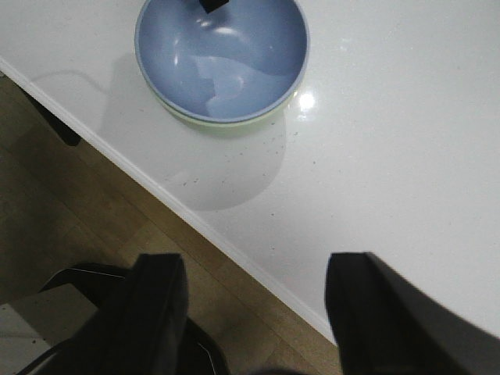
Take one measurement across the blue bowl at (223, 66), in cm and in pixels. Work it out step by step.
Actual span ~ 12.9 cm
Opposite edges: (138, 62), (305, 62)
Span in the image = 305 - 138 = 167 px
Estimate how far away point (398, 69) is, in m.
0.381
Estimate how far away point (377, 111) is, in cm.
36.4
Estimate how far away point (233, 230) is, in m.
0.322
